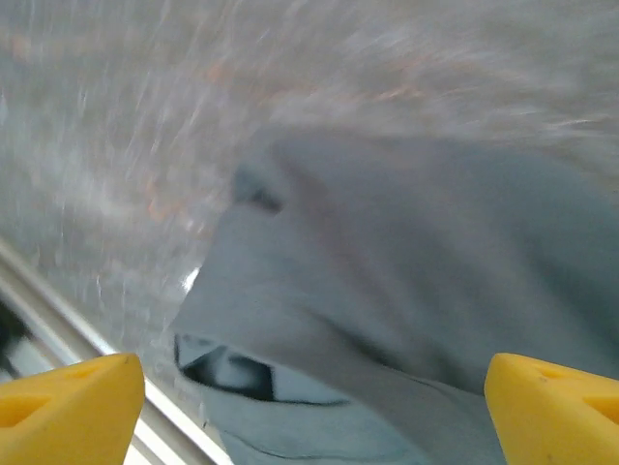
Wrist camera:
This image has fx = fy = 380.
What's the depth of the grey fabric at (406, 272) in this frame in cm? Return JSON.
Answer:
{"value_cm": 19.2}
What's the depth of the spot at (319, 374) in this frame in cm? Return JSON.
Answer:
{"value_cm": 16.7}
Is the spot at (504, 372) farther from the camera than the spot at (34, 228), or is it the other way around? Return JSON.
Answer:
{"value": "spot at (34, 228)"}
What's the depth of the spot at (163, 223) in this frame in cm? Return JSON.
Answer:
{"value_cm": 25.3}
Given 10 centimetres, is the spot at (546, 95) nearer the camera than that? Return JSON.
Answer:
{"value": false}
